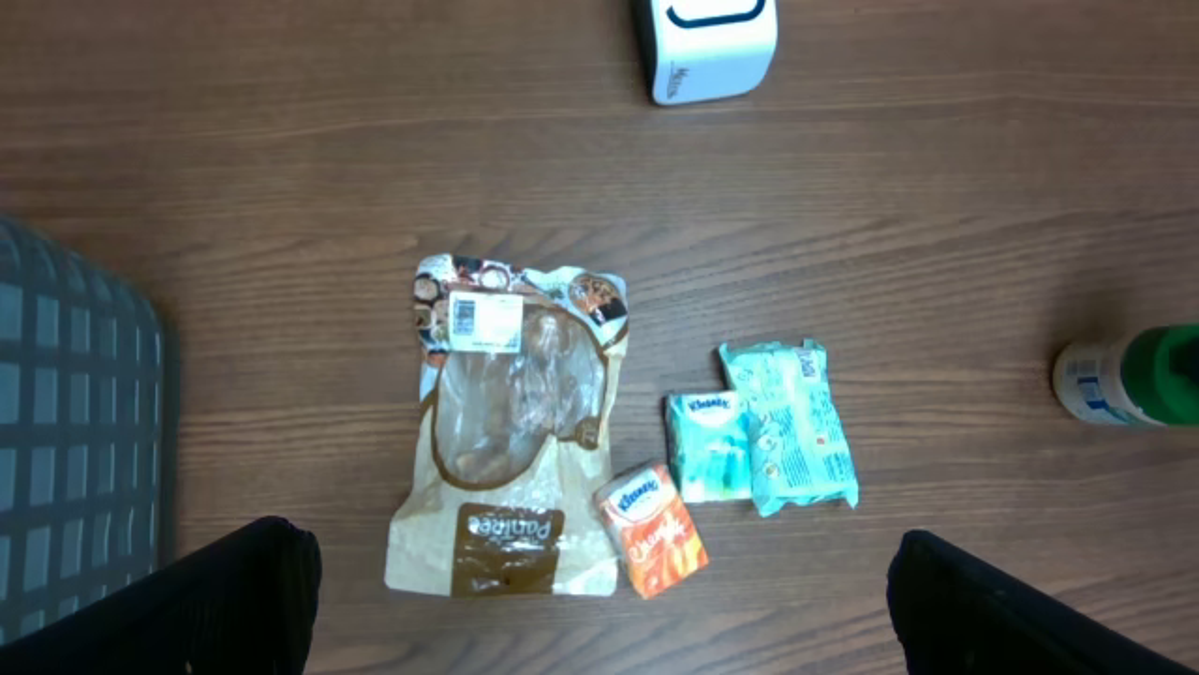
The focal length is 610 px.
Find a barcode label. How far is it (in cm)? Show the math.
Position in the image: (484, 312)
Edges: (450, 320), (521, 325)
Span in pixels = sqrt((521 - 450)**2 + (325 - 320)**2) = 71 px
Physical span ~ 4.7 cm
Depth = focal length * physical span / span in pixels = 610 * 4.7 / 71 = 40.4 cm
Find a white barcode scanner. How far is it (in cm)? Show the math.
Position in the image: (709, 38)
Edges: (643, 52), (772, 52)
Span in pixels = 772 - 643 = 129 px
Physical span ~ 9.3 cm
Depth = focal length * physical span / span in pixels = 610 * 9.3 / 129 = 44.0 cm
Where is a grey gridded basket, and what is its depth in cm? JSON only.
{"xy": [81, 327], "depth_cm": 30.9}
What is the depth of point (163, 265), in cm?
43.1
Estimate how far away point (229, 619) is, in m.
0.079
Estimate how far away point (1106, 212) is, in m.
0.493
